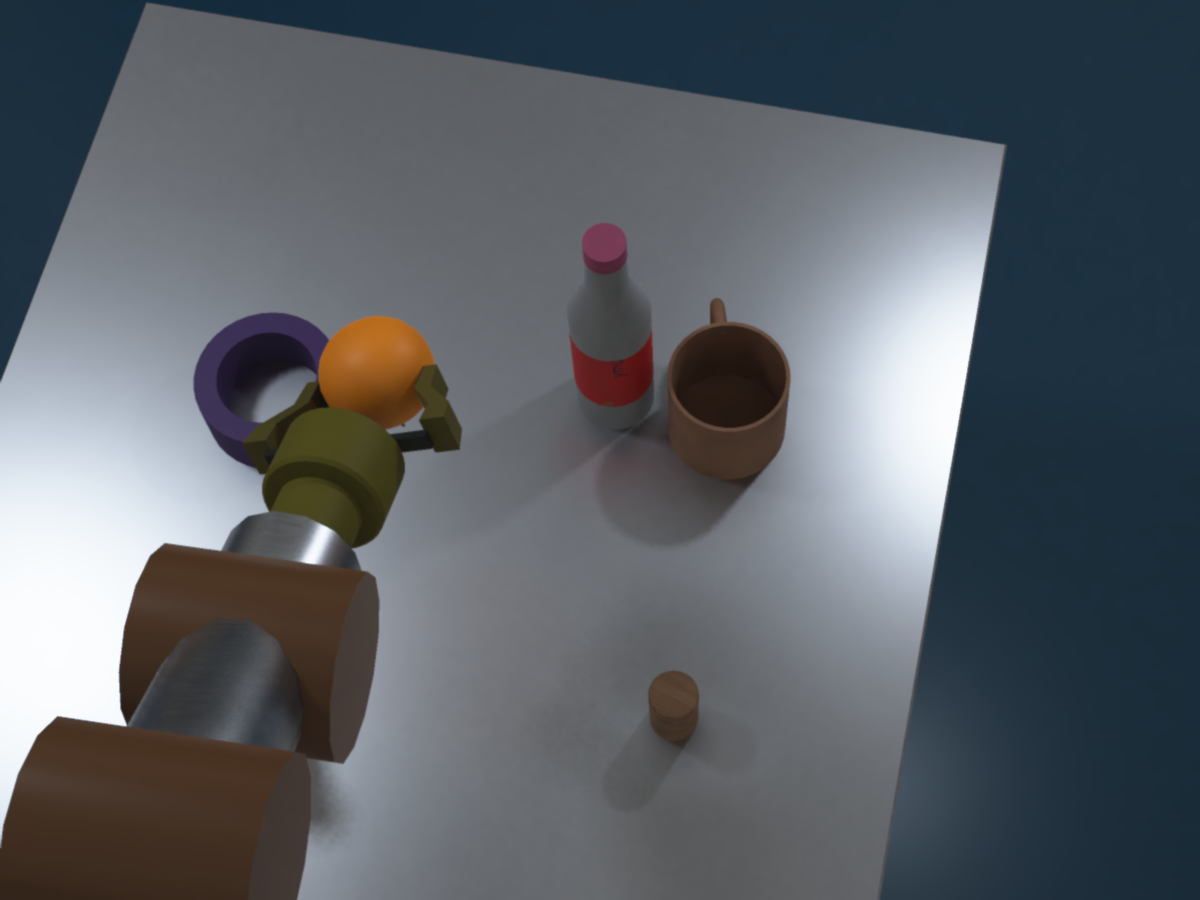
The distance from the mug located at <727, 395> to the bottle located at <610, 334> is 17 cm.
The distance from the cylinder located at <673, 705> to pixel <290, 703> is 43 cm.
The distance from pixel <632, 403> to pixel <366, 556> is 23 cm.
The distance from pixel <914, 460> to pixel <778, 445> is 10 cm.
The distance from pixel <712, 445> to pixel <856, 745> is 24 cm.
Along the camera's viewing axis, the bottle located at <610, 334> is 142 cm out.
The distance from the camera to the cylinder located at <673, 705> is 140 cm.
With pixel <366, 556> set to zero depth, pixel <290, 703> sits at -49 cm.
